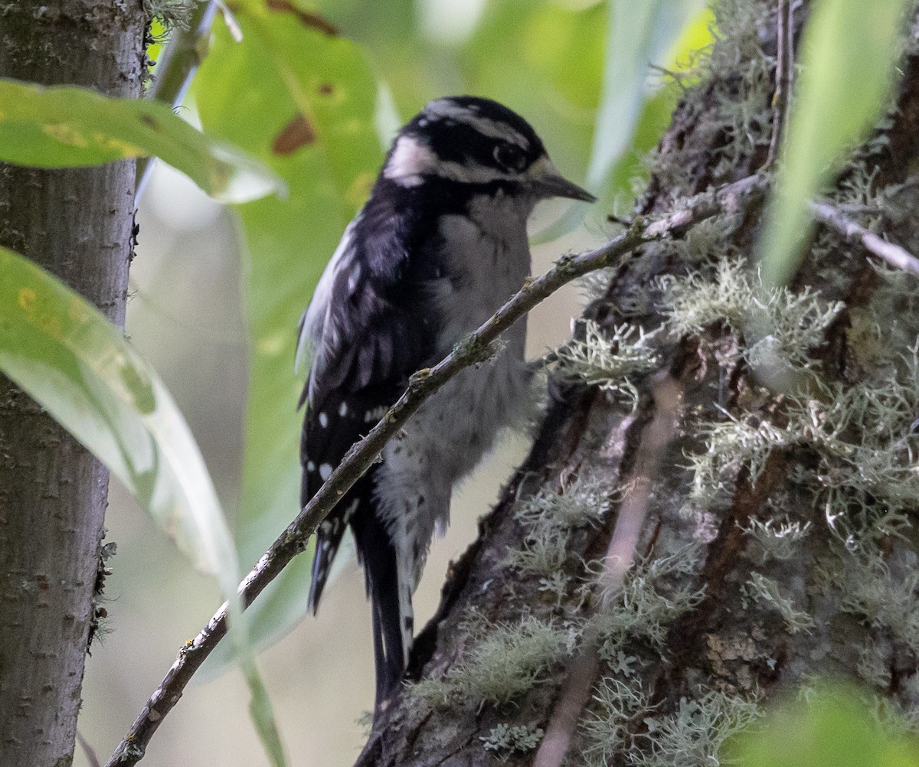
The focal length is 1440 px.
The camera sees the pale green lichen at (750, 314) at a depth of 33.2 centimetres.
In camera coordinates, the spot at (760, 651) has a depth of 30.7 centimetres.
The straight-line distance between the pale green lichen at (750, 314) and the spot at (616, 533) is 5.9 centimetres.
